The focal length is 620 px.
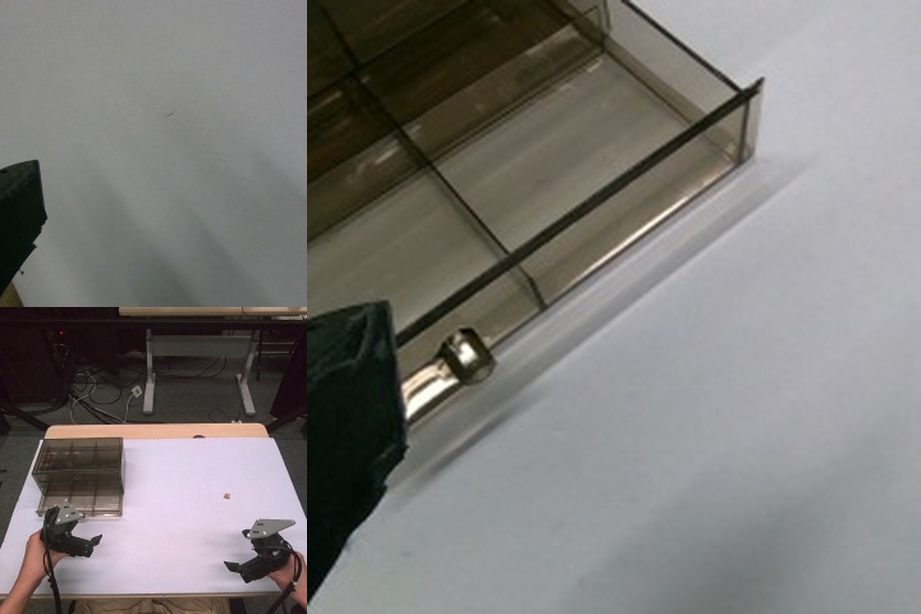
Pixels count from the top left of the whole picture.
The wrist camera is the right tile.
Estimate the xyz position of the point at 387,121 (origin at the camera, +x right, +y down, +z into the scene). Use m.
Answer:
(-0.073, -0.061, 0.210)

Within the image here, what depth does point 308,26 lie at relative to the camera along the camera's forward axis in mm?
157

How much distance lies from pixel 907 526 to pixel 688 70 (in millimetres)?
136

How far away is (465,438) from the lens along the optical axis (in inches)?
6.26

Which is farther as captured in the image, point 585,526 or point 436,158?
point 436,158

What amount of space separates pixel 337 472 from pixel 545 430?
84 millimetres

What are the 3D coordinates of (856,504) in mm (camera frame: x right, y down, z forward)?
(56, 45, 138)

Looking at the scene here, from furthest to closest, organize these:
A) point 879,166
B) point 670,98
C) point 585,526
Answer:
point 670,98, point 879,166, point 585,526

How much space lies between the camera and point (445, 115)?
0.688 ft

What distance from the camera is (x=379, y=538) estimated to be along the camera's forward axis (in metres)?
0.15

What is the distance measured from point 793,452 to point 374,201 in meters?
0.14

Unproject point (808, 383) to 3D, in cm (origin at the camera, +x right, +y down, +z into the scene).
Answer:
(4.9, 1.9, 15.3)

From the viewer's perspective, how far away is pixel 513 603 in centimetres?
14.0

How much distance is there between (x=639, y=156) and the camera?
19.3cm

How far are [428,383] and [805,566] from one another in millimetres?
98

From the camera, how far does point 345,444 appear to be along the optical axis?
0.08m

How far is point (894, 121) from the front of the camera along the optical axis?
7.30 inches

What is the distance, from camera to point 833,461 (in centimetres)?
14.3

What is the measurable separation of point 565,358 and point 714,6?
14.0 centimetres

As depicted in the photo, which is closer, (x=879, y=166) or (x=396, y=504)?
(x=396, y=504)

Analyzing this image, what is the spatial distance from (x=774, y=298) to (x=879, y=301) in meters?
0.03

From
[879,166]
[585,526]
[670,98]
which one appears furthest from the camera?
[670,98]

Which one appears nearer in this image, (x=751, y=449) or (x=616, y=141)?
(x=751, y=449)
